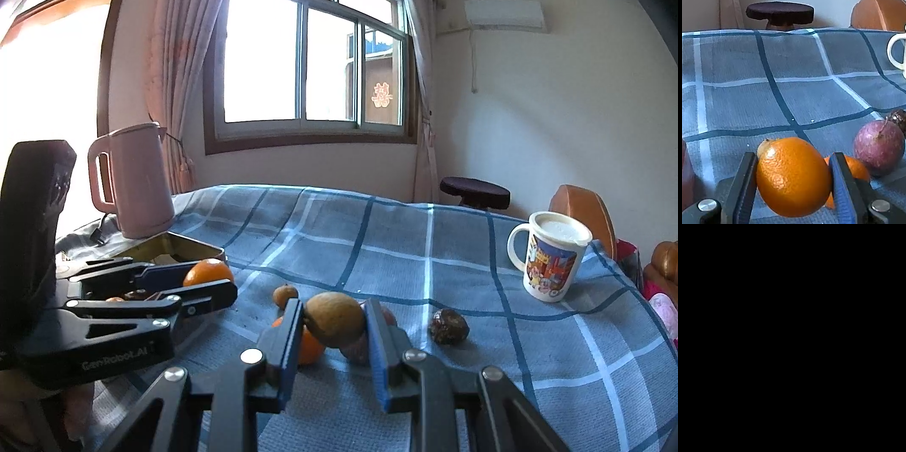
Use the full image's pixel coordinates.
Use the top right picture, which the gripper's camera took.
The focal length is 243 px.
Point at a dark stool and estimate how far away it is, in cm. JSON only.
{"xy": [779, 11], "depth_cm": 199.2}
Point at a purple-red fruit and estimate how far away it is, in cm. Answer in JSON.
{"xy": [878, 146], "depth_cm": 19.1}
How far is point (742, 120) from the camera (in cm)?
27.3
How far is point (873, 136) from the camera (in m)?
0.20
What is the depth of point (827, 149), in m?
0.24
